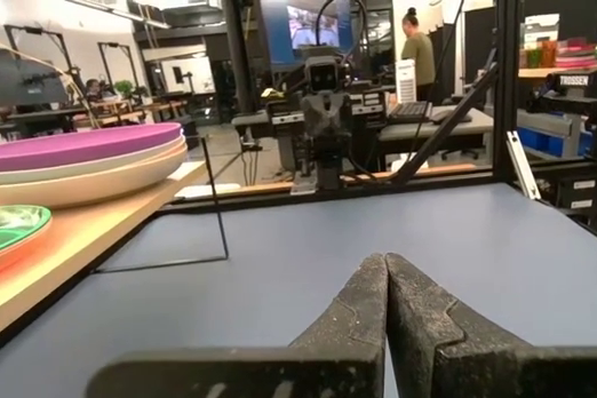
**Which of the green plate seen at (17, 221) or the purple plate seen at (56, 150) is nearest the gripper's fingertips?**
The green plate.

